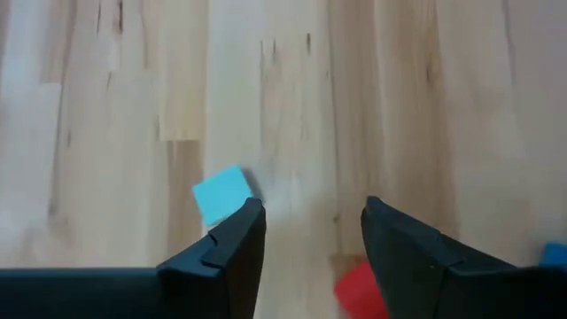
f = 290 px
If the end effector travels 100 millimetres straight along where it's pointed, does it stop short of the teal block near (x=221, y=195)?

No

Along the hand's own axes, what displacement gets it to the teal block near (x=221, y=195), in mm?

54 to the left / 31 down / 78 forward

